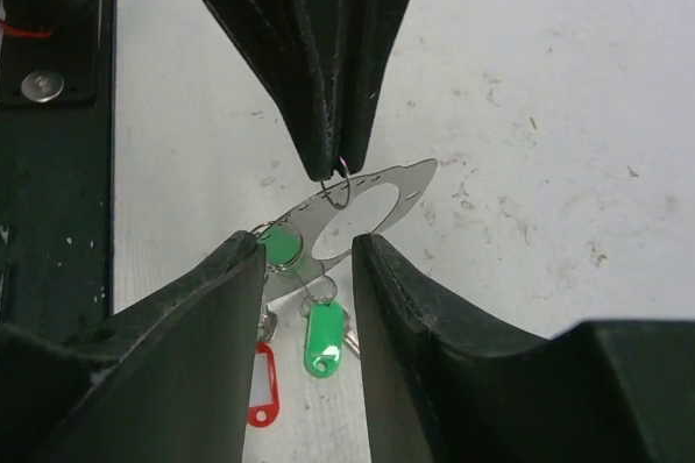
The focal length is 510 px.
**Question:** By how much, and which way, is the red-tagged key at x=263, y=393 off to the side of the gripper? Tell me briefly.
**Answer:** 29 millimeters left to line up with the red-tagged key at x=263, y=393.

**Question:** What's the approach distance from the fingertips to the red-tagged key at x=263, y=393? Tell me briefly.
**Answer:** I'd say 17 millimeters.

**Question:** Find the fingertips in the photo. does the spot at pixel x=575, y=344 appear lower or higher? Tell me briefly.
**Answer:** In the photo, the spot at pixel x=575, y=344 appears lower than the fingertips.

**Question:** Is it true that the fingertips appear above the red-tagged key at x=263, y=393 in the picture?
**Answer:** Yes.

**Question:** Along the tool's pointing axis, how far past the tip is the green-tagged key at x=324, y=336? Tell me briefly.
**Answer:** It's 43 millimeters.

